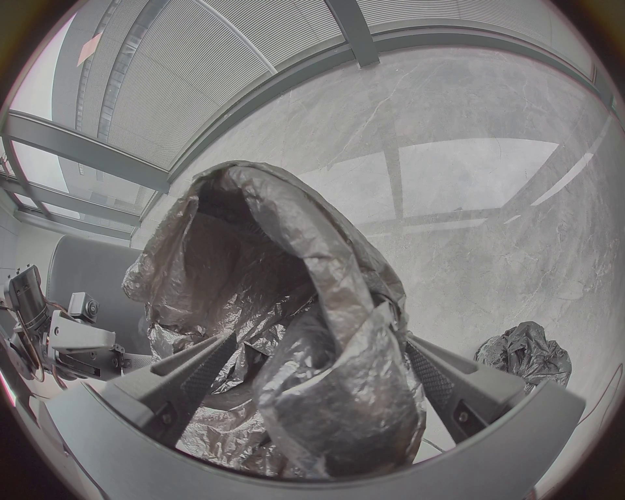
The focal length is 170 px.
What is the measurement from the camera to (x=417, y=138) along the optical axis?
0.251 metres

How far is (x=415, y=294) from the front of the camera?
0.757 ft

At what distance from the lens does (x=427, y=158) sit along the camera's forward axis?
240 mm

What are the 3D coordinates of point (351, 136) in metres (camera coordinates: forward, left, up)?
(0.320, -0.087, 0.250)

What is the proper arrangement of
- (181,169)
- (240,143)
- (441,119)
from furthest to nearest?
(181,169) → (240,143) → (441,119)

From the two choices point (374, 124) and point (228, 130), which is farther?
point (228, 130)

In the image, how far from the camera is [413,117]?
0.838ft

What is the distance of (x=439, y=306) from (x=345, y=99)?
507 millimetres

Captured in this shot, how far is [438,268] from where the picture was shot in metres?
0.220

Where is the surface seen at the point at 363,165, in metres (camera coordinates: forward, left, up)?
(0.299, -0.099, 0.165)

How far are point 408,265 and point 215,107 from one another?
0.997 meters

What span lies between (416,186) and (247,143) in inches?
22.25

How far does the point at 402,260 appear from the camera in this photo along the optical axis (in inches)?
9.77

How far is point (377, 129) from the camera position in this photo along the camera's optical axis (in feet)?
0.960

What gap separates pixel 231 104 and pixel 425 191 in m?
0.886

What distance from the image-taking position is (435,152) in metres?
0.232

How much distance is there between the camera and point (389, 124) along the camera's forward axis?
280mm

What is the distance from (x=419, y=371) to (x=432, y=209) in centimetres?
25.5

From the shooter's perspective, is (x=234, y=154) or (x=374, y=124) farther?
(x=234, y=154)

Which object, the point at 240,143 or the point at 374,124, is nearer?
the point at 374,124

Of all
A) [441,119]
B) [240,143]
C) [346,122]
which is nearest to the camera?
[441,119]

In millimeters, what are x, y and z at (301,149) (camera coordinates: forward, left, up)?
(383, 26, 255)

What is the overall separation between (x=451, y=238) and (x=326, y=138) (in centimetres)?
33.3
